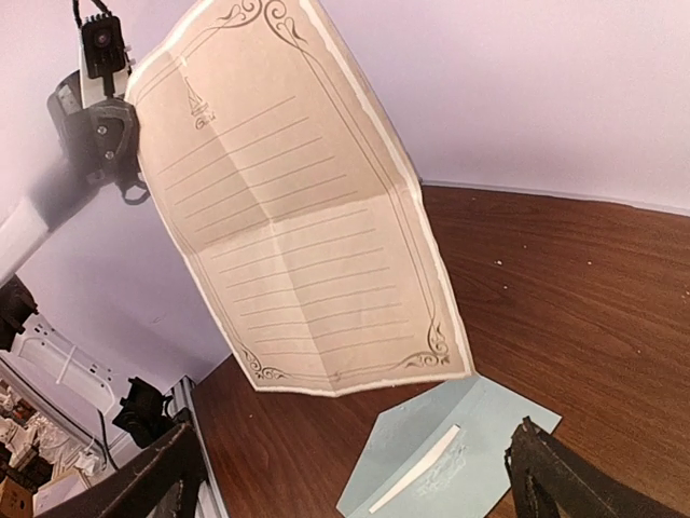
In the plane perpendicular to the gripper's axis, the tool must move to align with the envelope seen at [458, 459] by four inches right and nine inches down.
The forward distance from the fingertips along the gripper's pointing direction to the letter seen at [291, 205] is five inches.
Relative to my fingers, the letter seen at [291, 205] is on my left.
